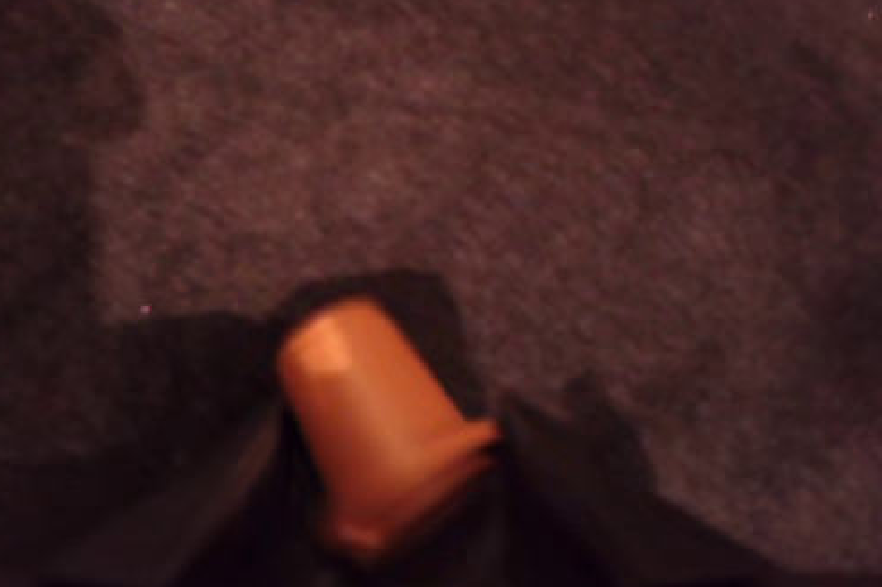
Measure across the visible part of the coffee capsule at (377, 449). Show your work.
Real size ≈ 3.5 cm
Edge pixels: (280, 350), (444, 517)
Size in the image = sqrt((444 - 280)^2 + (517 - 350)^2) = 234 px
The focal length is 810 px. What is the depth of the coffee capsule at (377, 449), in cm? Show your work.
Depth = focal length * real size / size in the image = 810 * 3.5 / 234 = 12.1 cm
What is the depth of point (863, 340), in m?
0.161
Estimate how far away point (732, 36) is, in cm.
18.2
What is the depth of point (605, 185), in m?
0.160
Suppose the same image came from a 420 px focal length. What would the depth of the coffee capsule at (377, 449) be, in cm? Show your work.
Depth = focal length * real size / size in the image = 420 * 3.5 / 234 = 6.3 cm
